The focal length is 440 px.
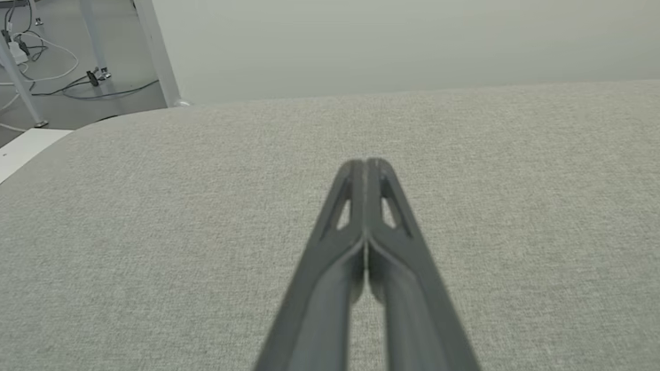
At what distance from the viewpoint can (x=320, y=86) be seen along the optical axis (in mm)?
730

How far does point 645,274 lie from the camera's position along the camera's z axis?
0.240 m

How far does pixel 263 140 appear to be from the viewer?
0.396 metres

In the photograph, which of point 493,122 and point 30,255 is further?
point 493,122

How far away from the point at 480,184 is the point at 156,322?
9.07 inches

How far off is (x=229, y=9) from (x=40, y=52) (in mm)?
1645

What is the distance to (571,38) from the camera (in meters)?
0.639

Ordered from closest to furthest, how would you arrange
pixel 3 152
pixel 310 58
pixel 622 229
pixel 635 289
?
pixel 635 289
pixel 622 229
pixel 310 58
pixel 3 152

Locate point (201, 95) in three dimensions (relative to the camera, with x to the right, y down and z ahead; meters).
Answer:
(-0.226, -0.161, 0.766)

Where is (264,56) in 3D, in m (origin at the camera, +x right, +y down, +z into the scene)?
(-0.107, -0.215, 0.707)

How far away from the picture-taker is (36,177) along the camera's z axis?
412 mm

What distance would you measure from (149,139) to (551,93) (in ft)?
1.357

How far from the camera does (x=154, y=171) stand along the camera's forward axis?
0.378 m

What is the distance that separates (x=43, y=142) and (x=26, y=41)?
4.951ft

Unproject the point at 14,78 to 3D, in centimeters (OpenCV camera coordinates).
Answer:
(-89.9, -30.5, 122.9)

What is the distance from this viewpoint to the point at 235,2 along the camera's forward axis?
0.651 metres

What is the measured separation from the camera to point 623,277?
0.241m

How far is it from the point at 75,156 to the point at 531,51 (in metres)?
0.642

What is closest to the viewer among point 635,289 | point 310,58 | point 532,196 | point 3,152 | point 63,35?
point 635,289

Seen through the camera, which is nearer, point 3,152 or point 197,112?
point 197,112

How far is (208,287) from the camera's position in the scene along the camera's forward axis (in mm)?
271

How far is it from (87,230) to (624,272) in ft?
1.173

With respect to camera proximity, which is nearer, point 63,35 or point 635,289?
point 635,289
